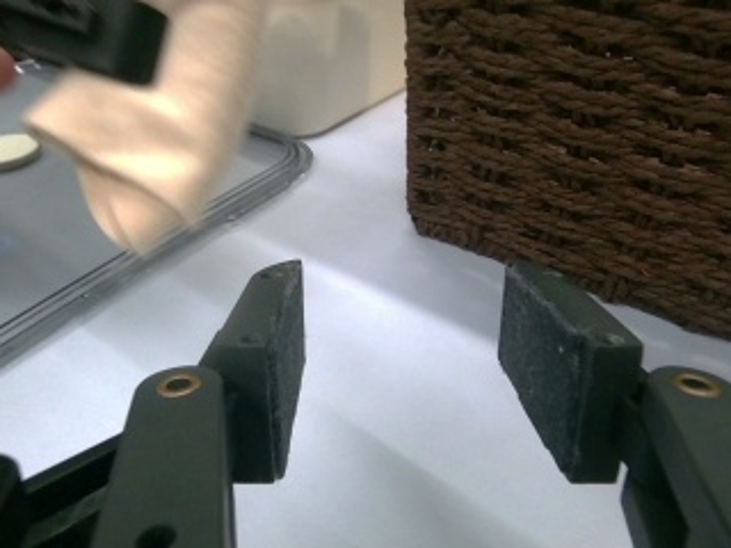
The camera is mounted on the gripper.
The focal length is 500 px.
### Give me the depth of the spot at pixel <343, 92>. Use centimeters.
28.6

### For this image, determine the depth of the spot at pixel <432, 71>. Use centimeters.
16.9

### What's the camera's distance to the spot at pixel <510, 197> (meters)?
0.180

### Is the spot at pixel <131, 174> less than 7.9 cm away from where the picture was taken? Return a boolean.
false

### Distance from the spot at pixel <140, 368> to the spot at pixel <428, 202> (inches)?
4.9

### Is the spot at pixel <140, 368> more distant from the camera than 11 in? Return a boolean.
false

